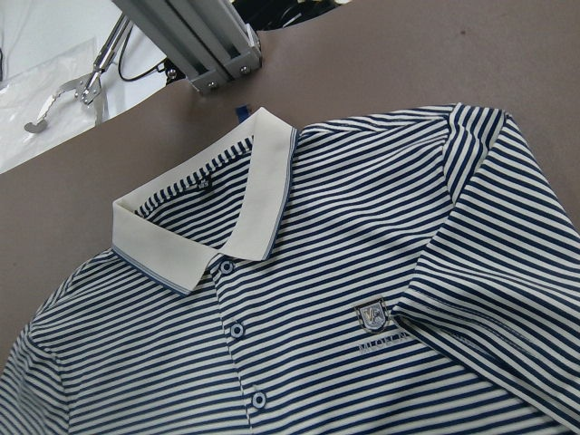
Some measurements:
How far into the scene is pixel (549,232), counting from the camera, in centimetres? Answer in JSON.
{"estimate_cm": 24.8}
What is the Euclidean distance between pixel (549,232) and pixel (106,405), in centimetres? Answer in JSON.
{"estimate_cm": 34.0}
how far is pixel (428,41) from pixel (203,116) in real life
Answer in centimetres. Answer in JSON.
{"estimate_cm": 20.3}
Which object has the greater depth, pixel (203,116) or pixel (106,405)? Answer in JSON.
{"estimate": "pixel (203,116)"}
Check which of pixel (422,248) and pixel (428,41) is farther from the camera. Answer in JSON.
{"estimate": "pixel (428,41)"}
